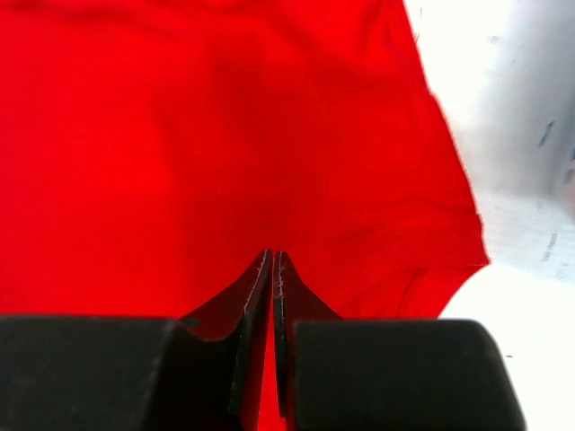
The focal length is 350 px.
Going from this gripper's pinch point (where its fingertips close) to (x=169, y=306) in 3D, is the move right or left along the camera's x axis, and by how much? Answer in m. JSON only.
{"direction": "left", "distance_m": 0.063}

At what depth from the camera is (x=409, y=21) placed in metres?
0.155

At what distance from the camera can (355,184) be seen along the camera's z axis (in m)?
0.178

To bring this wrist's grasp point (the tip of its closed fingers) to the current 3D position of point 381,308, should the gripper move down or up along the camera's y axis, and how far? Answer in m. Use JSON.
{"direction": "down", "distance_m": 0.033}

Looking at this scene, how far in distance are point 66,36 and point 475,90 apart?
19.3 cm

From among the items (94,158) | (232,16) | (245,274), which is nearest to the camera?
(245,274)

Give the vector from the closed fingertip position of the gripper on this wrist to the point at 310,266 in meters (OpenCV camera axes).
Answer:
(0.019, 0.008, 0.043)

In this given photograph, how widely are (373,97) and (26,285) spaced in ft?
0.718

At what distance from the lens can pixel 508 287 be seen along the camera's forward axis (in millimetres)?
191

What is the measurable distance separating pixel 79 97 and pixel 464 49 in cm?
18.3

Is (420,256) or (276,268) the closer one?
(276,268)

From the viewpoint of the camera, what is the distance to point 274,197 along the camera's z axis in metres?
0.182

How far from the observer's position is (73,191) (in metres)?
0.185

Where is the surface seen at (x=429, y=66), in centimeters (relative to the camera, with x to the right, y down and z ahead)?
(6.5, -7.1, 16.1)

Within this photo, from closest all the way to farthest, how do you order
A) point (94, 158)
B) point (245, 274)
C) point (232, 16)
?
point (245, 274)
point (232, 16)
point (94, 158)

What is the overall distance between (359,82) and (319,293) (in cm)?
11.2

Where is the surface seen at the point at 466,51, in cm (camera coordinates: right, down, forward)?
(8.1, -7.7, 15.8)

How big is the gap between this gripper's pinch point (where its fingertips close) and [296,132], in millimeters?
65

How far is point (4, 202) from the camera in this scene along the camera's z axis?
0.189 meters

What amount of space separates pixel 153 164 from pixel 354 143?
0.102 m

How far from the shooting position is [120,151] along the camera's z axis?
0.178m

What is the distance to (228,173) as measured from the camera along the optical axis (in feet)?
0.589

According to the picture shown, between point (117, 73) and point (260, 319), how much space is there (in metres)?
0.145

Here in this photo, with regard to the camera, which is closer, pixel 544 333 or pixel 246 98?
pixel 246 98

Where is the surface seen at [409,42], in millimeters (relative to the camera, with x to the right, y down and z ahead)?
(55, -81, 158)

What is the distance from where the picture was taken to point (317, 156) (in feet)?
0.575
